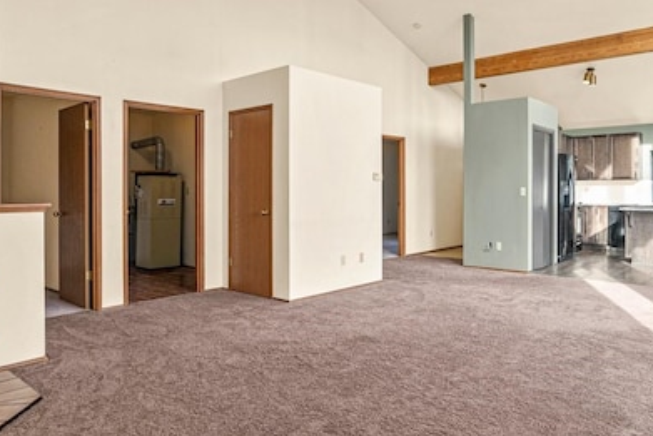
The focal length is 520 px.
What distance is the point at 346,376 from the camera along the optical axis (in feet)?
10.5

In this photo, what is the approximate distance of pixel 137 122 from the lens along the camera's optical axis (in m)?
7.89

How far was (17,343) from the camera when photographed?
11.9 ft

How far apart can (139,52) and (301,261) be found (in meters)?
2.66

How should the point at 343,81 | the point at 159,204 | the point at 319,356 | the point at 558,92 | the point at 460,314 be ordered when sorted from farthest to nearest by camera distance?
1. the point at 558,92
2. the point at 159,204
3. the point at 343,81
4. the point at 460,314
5. the point at 319,356

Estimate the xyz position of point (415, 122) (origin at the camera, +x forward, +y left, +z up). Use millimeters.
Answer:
(8822, -1564, 1662)

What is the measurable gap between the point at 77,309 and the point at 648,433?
15.9ft

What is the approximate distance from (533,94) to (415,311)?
6363 mm

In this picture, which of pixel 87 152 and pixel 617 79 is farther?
pixel 617 79

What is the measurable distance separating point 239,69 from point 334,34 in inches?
73.8

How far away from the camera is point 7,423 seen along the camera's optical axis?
8.94ft

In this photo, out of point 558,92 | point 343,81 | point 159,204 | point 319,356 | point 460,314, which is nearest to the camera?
point 319,356

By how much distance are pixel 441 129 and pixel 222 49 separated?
4.80 meters

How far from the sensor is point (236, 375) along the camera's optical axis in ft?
10.8

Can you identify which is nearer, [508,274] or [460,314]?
[460,314]

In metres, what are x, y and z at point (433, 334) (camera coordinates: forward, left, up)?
(4.02, -0.85, -0.91)

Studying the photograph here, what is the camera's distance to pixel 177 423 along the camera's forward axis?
2.65 metres

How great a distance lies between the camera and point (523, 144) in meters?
6.79

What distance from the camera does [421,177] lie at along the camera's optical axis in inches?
350

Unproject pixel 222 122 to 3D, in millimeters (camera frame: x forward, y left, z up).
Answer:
(6064, 1161, 1102)

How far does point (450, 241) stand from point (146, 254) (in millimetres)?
5316

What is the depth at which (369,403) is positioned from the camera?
2775mm

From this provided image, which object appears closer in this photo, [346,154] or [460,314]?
[460,314]
